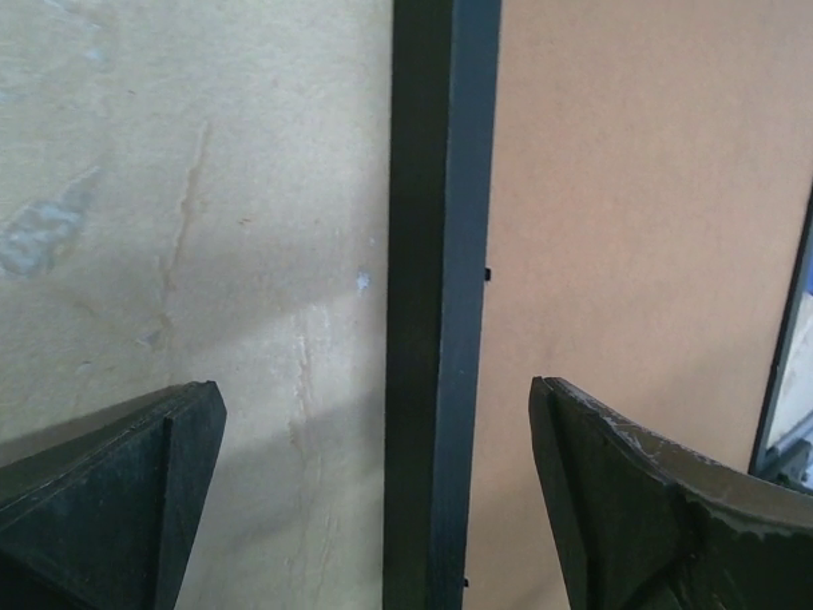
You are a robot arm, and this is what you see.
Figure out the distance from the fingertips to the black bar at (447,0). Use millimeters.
~101 mm
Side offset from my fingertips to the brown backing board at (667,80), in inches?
4.5 in right
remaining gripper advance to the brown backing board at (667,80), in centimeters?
~13.8 cm
